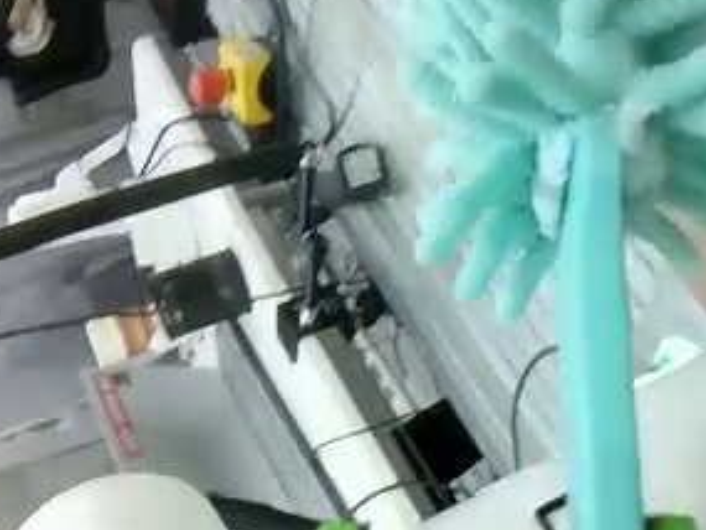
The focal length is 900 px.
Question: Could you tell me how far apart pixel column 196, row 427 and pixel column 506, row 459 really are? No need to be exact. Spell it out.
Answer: five hundred forty-one millimetres

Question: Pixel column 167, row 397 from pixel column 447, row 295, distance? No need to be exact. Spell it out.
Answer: five hundred seventy-one millimetres

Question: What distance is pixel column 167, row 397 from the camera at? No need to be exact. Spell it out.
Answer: one thousand two hundred nineteen millimetres

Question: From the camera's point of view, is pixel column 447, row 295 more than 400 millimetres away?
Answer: yes

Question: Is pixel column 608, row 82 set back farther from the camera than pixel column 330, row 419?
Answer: no

